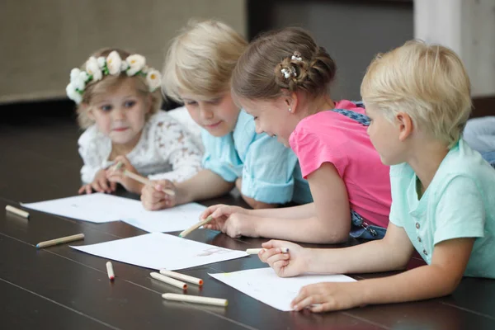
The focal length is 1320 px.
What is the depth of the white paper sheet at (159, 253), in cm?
252.8
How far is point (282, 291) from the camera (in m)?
2.305
